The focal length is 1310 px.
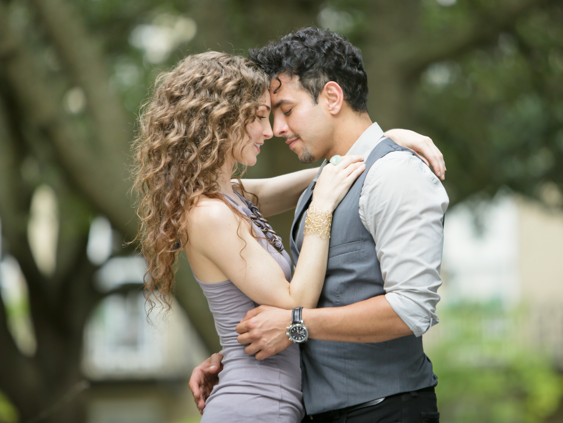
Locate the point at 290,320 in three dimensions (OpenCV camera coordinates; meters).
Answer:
(0.03, 0.36, 4.31)

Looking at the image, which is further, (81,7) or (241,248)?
(81,7)

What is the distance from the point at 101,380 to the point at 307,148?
30157 mm

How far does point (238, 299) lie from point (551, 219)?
17.4 meters

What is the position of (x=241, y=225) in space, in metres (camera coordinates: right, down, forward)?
(-0.14, 0.05, 4.48)

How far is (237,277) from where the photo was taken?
4.41 metres

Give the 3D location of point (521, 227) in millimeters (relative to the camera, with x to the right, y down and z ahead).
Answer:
(5900, 383, 32250)

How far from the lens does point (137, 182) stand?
4892 mm

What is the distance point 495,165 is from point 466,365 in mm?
7305

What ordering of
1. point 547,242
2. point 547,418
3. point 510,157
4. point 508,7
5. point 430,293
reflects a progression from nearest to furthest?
point 430,293 < point 508,7 < point 510,157 < point 547,418 < point 547,242

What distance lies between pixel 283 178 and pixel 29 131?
34.1ft

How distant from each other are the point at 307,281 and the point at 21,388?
13.6m

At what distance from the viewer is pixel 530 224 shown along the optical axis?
32.0m

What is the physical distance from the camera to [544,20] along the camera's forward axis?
12.1 metres

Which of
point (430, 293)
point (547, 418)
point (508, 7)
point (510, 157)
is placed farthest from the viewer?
point (547, 418)

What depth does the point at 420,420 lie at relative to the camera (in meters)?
4.38

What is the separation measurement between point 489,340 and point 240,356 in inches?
741

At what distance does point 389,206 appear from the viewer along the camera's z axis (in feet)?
13.6

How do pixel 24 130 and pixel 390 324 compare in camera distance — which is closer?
pixel 390 324

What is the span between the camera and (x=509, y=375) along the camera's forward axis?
21.9 meters

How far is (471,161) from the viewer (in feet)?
50.7

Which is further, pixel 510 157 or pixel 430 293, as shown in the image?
pixel 510 157

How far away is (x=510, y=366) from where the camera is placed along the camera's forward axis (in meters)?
22.1
